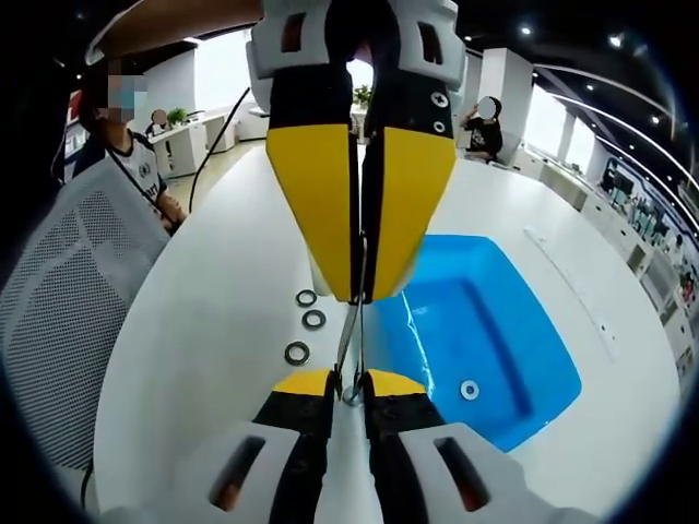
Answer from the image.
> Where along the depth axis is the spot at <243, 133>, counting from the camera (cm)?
358.2cm
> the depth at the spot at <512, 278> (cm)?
16.4cm
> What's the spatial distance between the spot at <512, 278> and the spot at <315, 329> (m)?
0.171m
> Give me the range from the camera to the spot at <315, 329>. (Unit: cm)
17.4cm
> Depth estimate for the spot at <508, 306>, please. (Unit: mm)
167mm
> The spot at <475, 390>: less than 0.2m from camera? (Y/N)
Y
